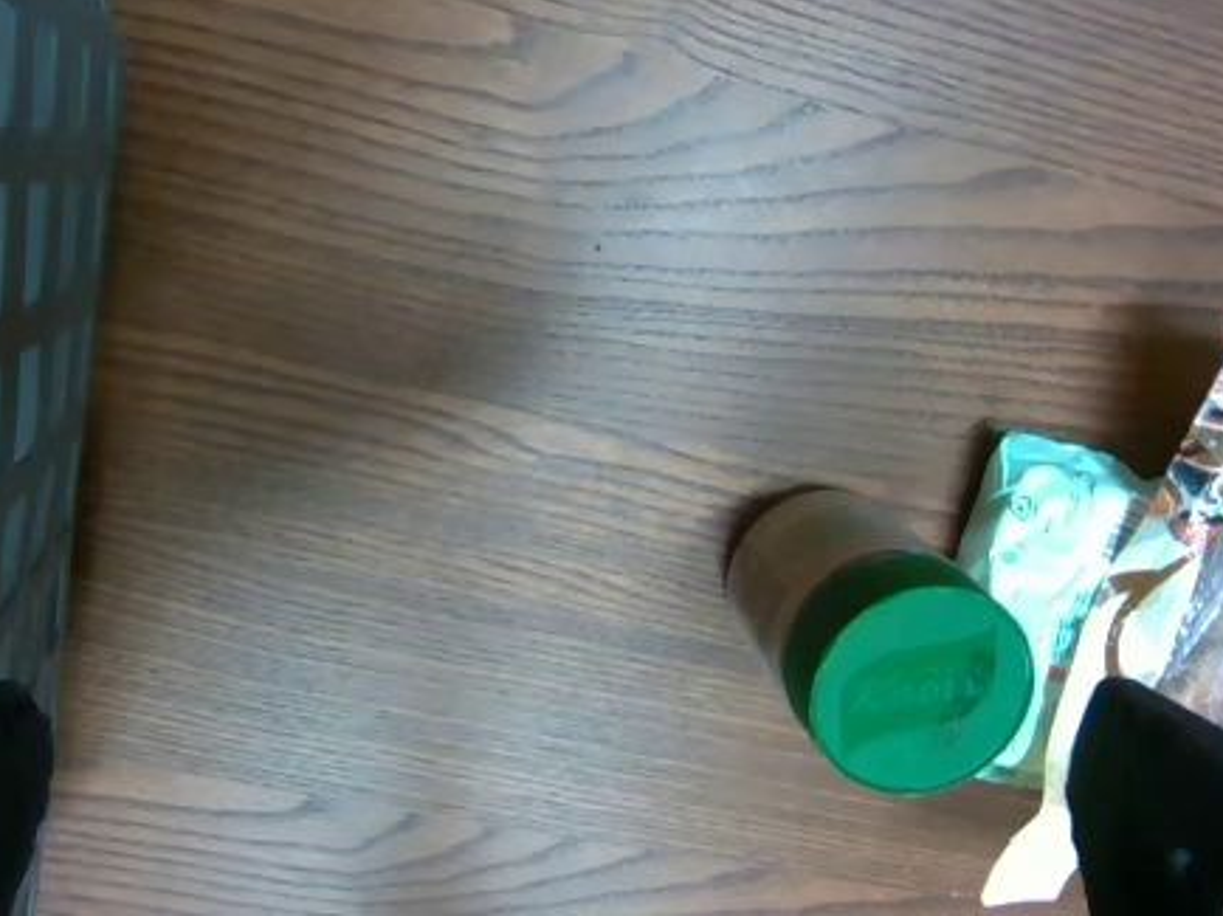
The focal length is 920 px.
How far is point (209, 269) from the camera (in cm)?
29.7
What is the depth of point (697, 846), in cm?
36.4
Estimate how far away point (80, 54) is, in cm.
23.6
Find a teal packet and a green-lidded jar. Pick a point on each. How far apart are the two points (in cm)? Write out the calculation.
Teal packet: at (1055, 511), depth: about 31.1 cm
Green-lidded jar: at (891, 646), depth: about 25.3 cm
Offset in the image plane: about 8.5 cm
Depth offset = 31.1 - 25.3 = 5.8 cm
Total distance = sqrt(offset in the image plane^2 + depth offset^2) = sqrt(8.5^2 + 5.8^2) = 10.3 cm
